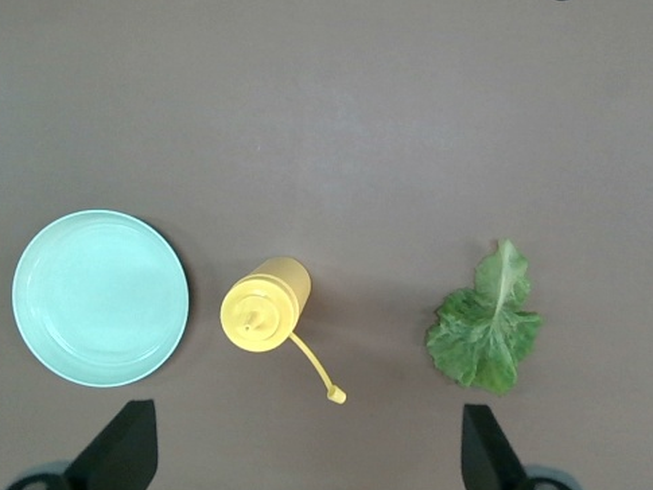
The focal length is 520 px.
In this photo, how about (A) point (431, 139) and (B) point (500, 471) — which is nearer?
(B) point (500, 471)

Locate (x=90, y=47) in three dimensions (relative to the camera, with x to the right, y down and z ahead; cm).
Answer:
(-26.7, -22.4, 59.2)

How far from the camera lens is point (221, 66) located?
1.916ft

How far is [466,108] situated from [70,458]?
615 millimetres

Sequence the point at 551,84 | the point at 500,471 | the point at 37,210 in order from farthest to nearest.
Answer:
the point at 37,210
the point at 551,84
the point at 500,471

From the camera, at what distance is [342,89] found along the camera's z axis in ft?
1.89

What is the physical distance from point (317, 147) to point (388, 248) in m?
0.14

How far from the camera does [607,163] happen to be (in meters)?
0.56

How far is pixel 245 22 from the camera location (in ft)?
1.90

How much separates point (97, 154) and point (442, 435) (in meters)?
0.51

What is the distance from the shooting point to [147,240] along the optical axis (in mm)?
593

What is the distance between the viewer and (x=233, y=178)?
0.59m

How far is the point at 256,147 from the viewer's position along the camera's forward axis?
1.931 feet

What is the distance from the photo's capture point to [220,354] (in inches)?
24.03

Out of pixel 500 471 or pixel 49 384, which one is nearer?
pixel 500 471

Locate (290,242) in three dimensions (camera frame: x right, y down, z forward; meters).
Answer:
(-0.041, -0.003, 0.594)

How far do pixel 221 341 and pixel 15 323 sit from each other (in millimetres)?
245

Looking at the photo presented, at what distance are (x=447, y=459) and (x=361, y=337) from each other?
17.5 cm

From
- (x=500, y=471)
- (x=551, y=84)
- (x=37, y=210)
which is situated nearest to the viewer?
(x=500, y=471)

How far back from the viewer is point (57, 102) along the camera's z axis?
1.969 ft

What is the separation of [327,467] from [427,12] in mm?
531

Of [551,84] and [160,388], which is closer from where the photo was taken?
[551,84]

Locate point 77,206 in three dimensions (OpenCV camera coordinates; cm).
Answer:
(-28.6, -4.5, 60.8)
